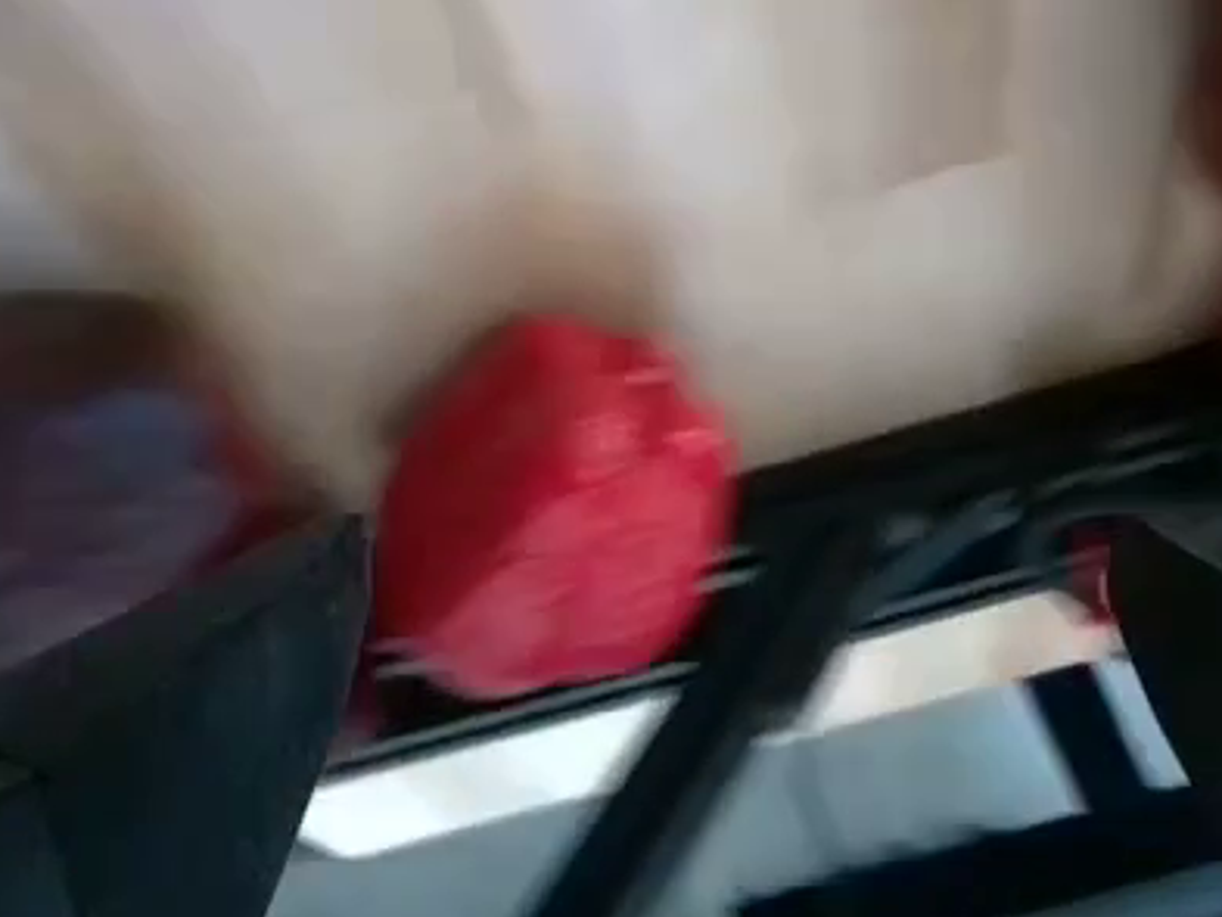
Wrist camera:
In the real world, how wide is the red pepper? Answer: The width across the red pepper works out to 74 mm.
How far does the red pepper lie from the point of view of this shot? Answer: The camera is separated from the red pepper by 201 mm.
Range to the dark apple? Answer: The camera sees the dark apple at a depth of 175 mm.
